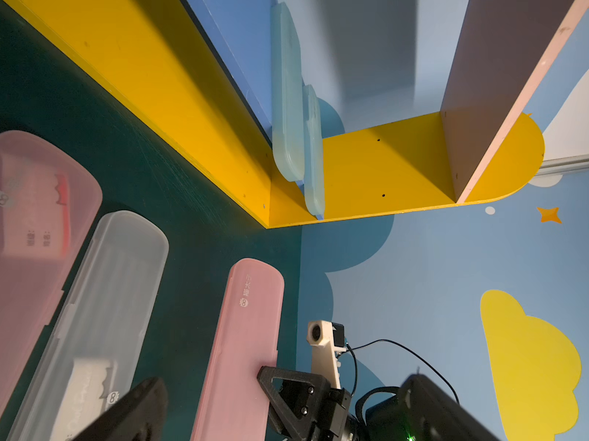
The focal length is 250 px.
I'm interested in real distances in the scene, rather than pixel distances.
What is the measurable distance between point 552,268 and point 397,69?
634 millimetres

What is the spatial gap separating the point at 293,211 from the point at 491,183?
0.379 metres

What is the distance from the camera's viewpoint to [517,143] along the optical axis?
1.537 feet

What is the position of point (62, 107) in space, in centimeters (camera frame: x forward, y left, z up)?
(21.9, 20.4, 9.3)

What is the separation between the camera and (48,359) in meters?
0.174

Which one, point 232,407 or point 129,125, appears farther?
point 129,125

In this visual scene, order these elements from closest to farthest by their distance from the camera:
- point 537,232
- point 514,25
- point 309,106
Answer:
point 514,25 → point 309,106 → point 537,232

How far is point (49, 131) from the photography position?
0.208m

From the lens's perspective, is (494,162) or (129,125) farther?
(494,162)

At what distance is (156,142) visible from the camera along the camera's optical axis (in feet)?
1.026

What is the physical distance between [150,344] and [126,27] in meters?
0.328

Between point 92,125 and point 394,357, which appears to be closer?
point 92,125

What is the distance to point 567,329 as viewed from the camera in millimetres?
603

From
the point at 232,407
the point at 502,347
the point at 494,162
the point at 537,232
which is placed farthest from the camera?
the point at 537,232

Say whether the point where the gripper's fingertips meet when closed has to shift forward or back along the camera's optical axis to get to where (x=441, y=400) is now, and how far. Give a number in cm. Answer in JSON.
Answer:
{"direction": "back", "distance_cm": 1.8}

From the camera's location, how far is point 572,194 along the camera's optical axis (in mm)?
728

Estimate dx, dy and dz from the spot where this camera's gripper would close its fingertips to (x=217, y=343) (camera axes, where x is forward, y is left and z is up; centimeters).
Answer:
(16.1, 8.0, -6.5)

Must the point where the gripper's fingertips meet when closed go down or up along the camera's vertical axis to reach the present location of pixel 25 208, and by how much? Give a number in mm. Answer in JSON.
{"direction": "up", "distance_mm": 66}

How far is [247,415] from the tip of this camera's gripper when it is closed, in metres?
0.210

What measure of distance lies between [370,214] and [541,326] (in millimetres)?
541

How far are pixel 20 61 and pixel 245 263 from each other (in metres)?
0.250

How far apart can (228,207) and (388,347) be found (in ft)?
1.933

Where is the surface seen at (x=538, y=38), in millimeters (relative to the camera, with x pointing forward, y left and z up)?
(235, -212, 148)

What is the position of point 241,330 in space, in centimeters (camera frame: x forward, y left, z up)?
(27.2, 6.1, -11.8)

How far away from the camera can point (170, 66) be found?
335 mm

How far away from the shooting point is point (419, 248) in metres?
0.786

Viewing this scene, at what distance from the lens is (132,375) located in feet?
0.748
